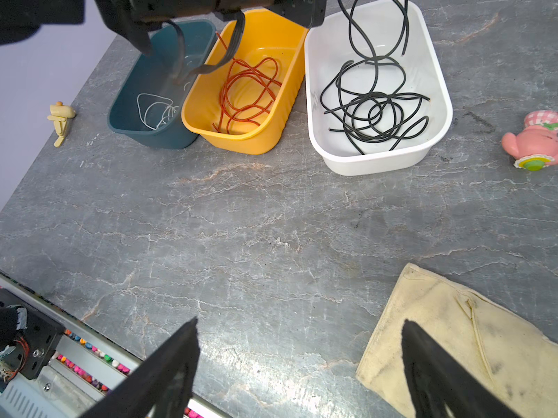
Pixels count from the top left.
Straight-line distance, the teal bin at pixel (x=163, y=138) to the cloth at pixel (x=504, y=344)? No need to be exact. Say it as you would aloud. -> fifty-one centimetres
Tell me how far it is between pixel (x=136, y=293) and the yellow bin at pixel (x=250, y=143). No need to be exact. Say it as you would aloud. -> twenty-eight centimetres
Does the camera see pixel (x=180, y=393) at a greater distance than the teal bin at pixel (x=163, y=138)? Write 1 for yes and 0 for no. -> 0
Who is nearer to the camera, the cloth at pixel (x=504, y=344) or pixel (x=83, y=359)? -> the cloth at pixel (x=504, y=344)
